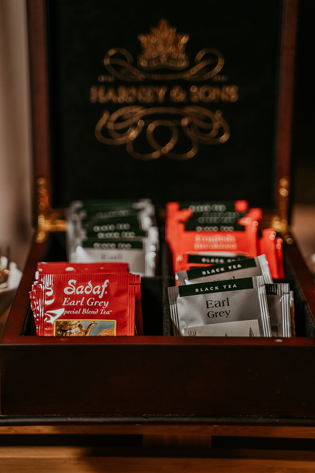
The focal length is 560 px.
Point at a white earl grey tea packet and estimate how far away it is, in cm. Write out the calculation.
Pixel: (221, 309)
Endpoints: (171, 309), (267, 308)
Size in the image = sqrt((267 - 171)**2 + (309 - 308)**2) = 96 px
Physical size ~ 6.2 cm
Distance = focal length * physical size / size in the image = 560 * 6.2 / 96 = 36.2 cm
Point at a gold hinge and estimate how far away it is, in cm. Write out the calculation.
Pixel: (283, 209)
Endpoints: (283, 176), (285, 242)
Size in the image = sqrt((285 - 283)**2 + (242 - 176)**2) = 66 px
Physical size ~ 5.5 cm
Distance = focal length * physical size / size in the image = 560 * 5.5 / 66 = 46.7 cm
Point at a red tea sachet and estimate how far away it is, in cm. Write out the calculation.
Pixel: (84, 304)
Endpoints: (31, 304), (134, 304)
Size in the image = 134 - 31 = 103 px
Physical size ~ 6.6 cm
Distance = focal length * physical size / size in the image = 560 * 6.6 / 103 = 35.9 cm
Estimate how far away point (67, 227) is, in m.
0.459
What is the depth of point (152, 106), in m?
0.463
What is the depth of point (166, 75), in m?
0.456
